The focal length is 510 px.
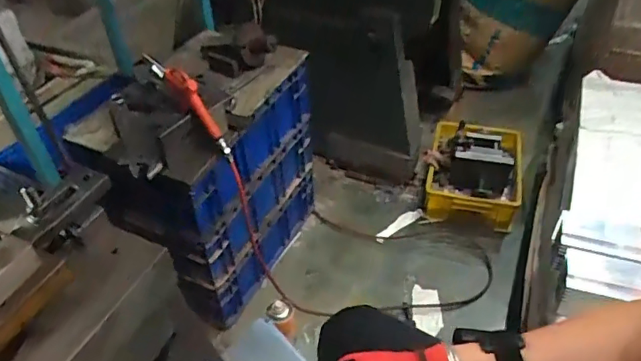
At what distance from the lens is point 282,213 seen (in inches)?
54.98

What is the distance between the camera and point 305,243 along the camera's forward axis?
4.910ft

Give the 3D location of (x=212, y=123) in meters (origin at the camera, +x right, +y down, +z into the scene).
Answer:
(-0.193, -0.102, 0.911)

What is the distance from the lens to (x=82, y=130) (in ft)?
3.380

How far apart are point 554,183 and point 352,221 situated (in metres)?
0.568

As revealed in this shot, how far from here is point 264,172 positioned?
120.6cm

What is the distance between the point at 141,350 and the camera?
2.061 feet

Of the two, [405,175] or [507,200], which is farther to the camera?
[405,175]

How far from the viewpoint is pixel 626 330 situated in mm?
411

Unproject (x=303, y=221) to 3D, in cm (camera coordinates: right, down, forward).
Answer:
(-5.0, 12.0, 150.5)

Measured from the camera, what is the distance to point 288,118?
1.275 meters

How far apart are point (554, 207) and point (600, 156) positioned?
20.1 centimetres

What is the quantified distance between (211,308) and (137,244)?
680 millimetres

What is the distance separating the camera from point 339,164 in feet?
5.422

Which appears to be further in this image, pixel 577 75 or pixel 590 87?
pixel 577 75

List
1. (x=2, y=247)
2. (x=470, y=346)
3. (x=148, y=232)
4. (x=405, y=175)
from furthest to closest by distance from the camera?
(x=405, y=175), (x=148, y=232), (x=2, y=247), (x=470, y=346)

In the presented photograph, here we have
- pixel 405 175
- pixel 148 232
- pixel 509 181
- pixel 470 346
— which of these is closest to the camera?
pixel 470 346

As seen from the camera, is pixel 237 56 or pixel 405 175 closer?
pixel 237 56

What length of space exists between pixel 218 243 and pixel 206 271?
86 mm

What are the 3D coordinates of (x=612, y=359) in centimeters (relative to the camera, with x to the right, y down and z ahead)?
(23.5, 14.4, 41.2)

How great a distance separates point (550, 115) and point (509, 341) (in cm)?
165.2

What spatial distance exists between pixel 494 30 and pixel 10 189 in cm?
155.5

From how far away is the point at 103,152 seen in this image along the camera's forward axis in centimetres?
98.7
